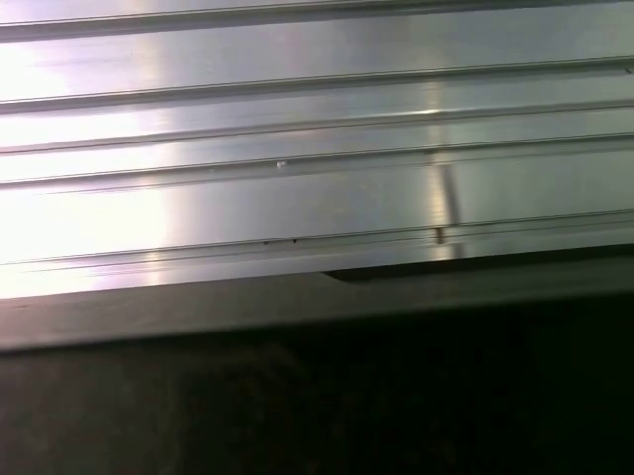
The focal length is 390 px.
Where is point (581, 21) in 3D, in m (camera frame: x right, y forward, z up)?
(0.140, 0.205, 0.117)

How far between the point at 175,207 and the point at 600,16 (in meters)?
0.245

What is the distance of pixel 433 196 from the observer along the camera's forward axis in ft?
0.678

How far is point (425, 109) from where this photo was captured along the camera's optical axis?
0.203 meters

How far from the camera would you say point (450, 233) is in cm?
20.9

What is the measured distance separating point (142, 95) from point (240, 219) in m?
0.080

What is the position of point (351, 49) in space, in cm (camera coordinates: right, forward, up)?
(1.8, 20.1, 10.0)

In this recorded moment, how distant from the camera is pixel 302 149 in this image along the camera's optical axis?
20.1cm

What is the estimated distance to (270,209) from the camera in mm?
202

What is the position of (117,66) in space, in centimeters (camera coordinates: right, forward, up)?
(-10.1, 19.7, 9.0)

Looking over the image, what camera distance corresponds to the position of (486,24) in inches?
8.02

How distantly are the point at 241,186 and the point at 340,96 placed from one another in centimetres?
6.9

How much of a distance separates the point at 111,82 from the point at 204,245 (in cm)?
9.5

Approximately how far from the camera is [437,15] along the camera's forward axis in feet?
0.666

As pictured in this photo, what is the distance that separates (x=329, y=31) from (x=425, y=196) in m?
0.099

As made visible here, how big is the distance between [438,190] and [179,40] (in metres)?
0.154

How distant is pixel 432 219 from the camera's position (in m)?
0.207

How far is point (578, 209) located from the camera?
21.0 centimetres
